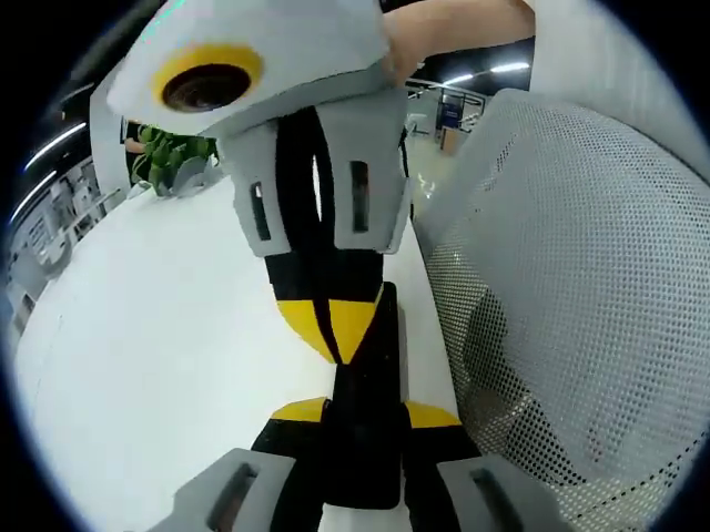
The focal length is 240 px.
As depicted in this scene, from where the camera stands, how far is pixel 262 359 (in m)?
0.149

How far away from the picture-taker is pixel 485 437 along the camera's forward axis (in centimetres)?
11.1

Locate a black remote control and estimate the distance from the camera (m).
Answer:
(375, 443), 0.091 m

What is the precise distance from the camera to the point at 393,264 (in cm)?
22.6

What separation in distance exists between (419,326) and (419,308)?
1.8 centimetres

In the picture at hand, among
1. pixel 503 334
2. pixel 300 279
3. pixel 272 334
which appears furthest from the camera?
pixel 272 334

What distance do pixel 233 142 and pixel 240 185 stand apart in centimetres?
2.0

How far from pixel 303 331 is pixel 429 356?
0.294 ft

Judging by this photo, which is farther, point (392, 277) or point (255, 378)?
point (392, 277)

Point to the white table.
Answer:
(166, 366)

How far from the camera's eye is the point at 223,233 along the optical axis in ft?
0.867

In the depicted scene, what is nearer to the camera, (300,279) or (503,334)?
(300,279)

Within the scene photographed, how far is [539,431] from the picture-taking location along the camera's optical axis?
0.269ft

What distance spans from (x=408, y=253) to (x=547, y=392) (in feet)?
0.604

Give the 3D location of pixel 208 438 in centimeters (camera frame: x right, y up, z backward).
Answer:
(-10.4, -10.2, -10.0)

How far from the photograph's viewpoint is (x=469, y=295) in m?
0.171

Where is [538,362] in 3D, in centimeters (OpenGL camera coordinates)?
(9.8, -4.6, -10.2)

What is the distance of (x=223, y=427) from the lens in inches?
4.29

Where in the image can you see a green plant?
(166, 155)

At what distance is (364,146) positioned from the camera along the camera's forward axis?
0.071 metres
